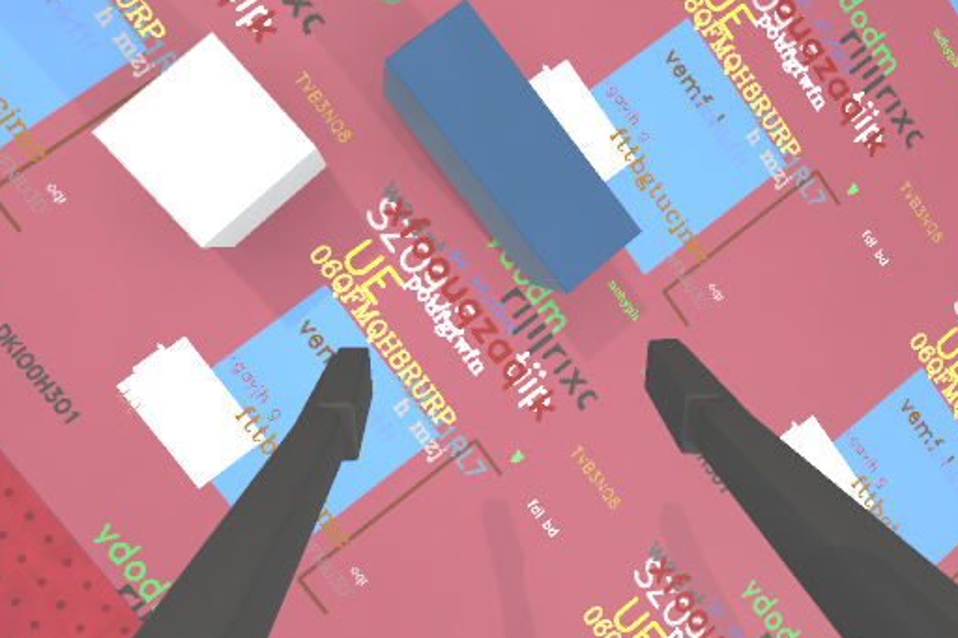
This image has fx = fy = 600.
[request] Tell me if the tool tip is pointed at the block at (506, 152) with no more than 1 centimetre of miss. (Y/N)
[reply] N
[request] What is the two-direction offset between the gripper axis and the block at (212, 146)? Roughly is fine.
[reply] 8 centimetres left, then 4 centimetres up
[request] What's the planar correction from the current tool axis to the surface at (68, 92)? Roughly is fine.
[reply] 15 centimetres left, then 5 centimetres up
